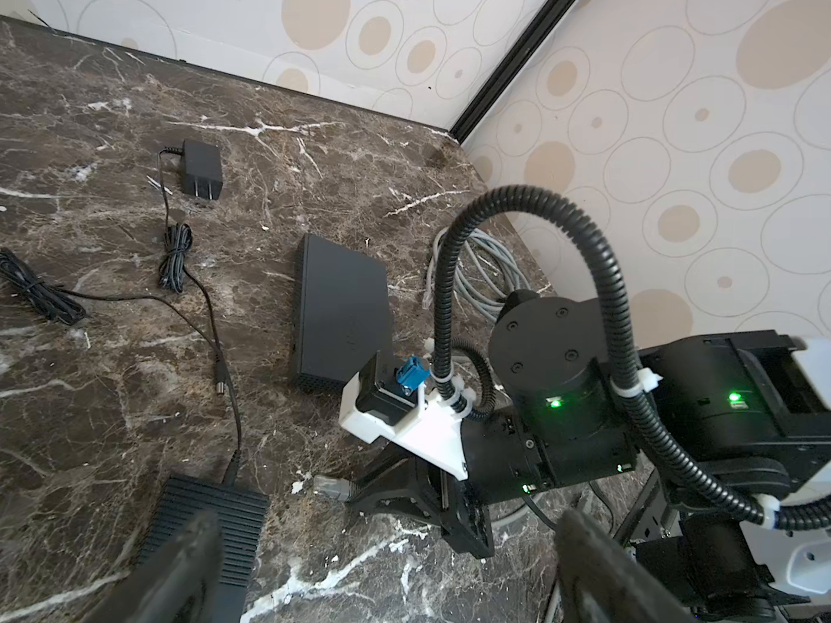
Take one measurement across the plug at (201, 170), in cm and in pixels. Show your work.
Actual size ≈ 5.6 cm
Edge pixels: (201, 142), (201, 197)
Size in the image = 197 − 142 = 55 px
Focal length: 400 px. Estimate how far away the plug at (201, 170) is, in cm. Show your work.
Distance = focal length × actual size ÷ size in the image = 400 × 5.6 ÷ 55 = 40.7 cm
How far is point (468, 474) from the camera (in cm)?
26.8
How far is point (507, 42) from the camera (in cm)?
78.1
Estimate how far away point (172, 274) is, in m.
0.329
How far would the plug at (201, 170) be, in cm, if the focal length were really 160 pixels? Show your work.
Distance = focal length × actual size ÷ size in the image = 160 × 5.6 ÷ 55 = 16.3 cm
